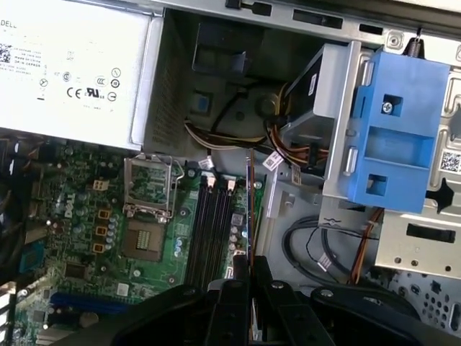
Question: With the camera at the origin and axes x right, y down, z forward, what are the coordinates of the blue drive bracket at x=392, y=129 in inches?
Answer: (3.4, -1.0, 6.0)

